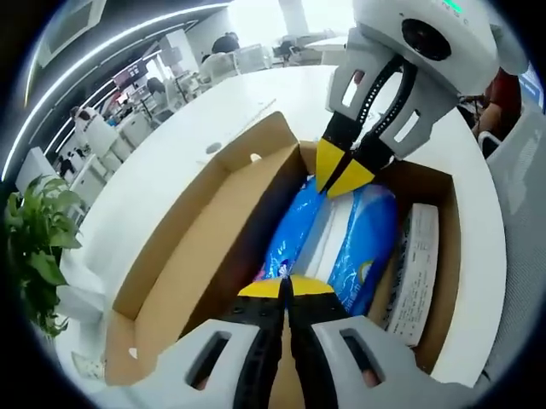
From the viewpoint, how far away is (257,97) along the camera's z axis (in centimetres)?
52.6

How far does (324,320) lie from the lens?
5.8 centimetres

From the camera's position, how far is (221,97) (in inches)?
25.53

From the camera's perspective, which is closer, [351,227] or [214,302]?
[214,302]

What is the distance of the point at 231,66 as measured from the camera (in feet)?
7.036

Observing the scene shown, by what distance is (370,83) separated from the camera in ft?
0.285

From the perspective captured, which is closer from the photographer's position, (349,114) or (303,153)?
(349,114)

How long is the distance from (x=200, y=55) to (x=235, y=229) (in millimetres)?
7057

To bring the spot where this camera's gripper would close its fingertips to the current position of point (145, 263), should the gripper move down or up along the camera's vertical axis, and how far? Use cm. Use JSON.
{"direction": "down", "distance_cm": 4.0}

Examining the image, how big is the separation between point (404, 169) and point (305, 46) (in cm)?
242.2

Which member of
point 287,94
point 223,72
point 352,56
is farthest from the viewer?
point 223,72

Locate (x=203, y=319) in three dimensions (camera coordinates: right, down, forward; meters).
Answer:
(-0.054, 0.086, 0.097)

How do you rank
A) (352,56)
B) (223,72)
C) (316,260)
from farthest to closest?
(223,72) > (316,260) > (352,56)

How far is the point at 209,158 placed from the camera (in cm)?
35.7

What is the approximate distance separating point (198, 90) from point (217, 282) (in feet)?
11.090

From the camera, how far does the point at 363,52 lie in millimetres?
76

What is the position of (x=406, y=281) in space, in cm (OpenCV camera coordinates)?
(8.9, 6.0, 9.4)

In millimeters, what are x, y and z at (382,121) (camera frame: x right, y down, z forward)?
(66, -49, 97)

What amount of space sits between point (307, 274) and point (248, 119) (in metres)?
0.410

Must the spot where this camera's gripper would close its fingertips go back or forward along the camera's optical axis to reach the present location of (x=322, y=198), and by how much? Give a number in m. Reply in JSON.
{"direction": "forward", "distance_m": 0.023}

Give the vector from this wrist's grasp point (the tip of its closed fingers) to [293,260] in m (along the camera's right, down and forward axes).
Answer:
(0.012, -0.004, 0.002)

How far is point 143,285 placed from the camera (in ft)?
0.563

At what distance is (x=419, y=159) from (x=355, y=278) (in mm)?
250

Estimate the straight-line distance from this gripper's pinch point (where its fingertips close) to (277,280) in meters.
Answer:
0.021

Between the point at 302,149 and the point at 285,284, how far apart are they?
0.397ft

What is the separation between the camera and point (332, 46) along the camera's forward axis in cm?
148.2

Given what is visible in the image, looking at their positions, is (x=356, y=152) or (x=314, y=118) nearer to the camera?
(x=356, y=152)
